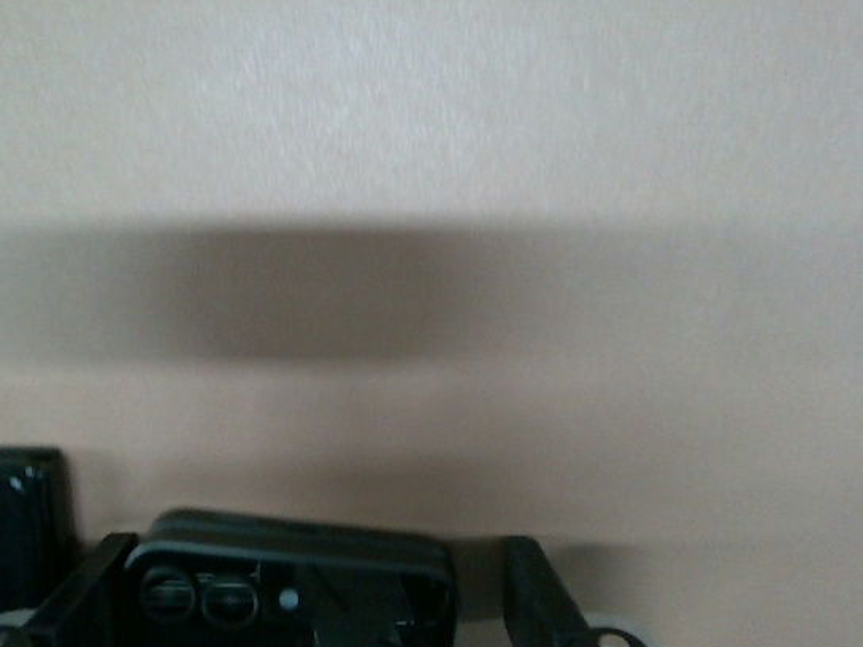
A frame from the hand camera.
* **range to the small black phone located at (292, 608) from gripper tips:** 3.7 cm
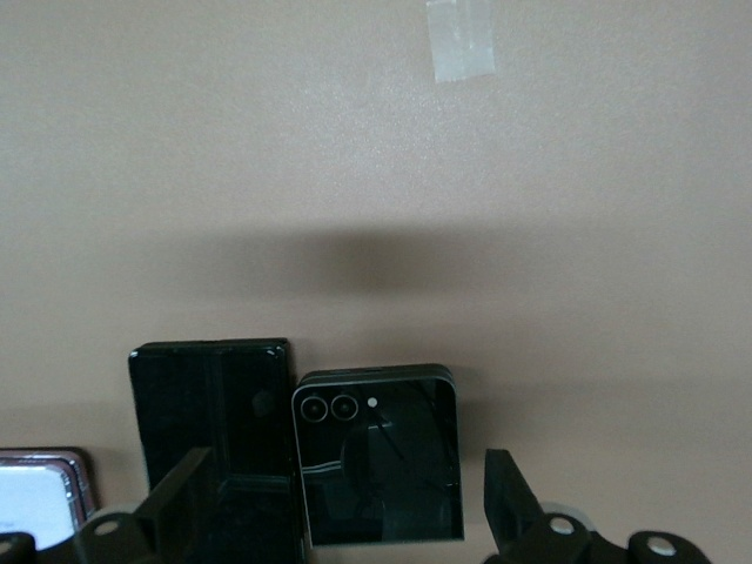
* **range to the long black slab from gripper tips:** 7.6 cm
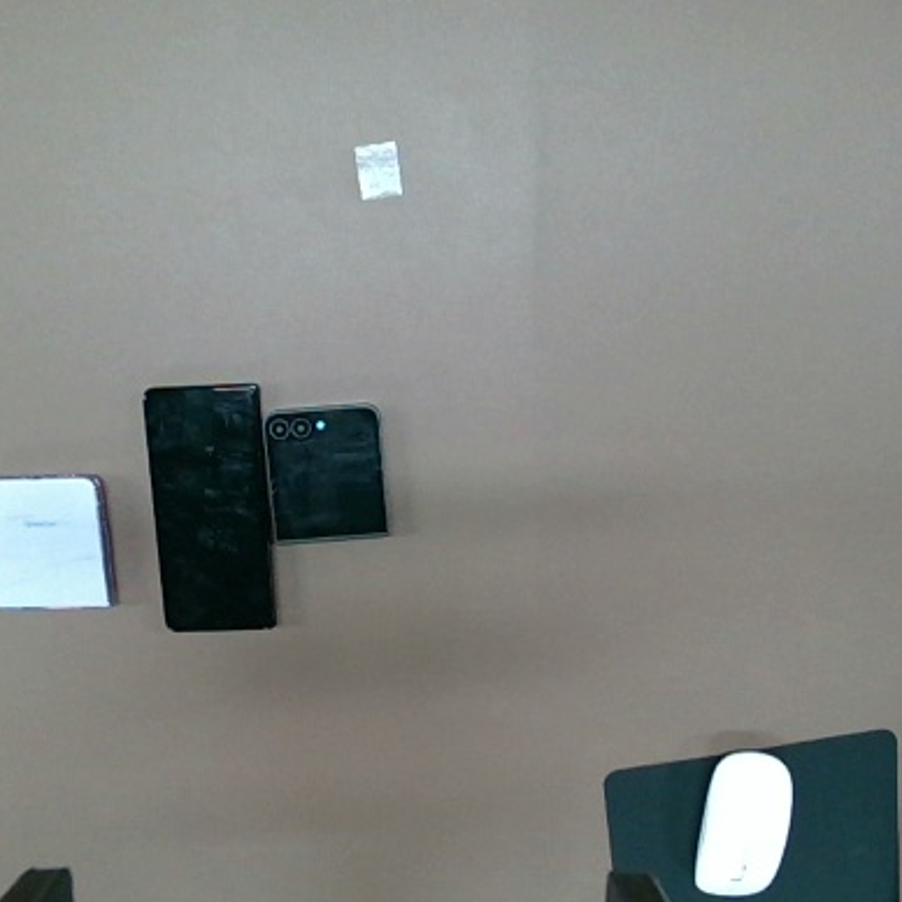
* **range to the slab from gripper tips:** 42.7 cm
